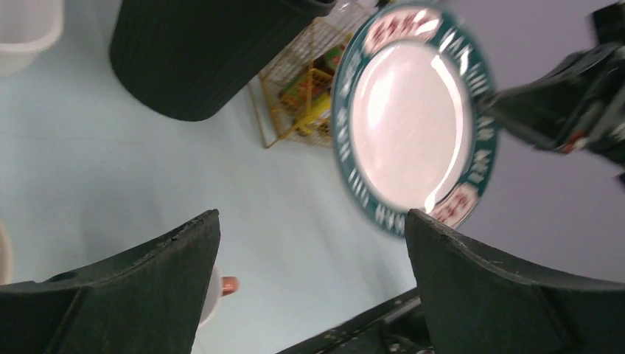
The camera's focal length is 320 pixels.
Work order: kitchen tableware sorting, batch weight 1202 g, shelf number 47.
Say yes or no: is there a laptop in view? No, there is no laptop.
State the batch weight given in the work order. The batch weight is 1202 g.
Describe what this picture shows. A wrist camera looks over a pale tabletop with a black container, a wire rack and some white items, while a dark robotic arm appears on the right beside a patterned plate.
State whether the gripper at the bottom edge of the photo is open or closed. The gripper is open.
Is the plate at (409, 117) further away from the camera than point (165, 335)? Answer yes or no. Yes.
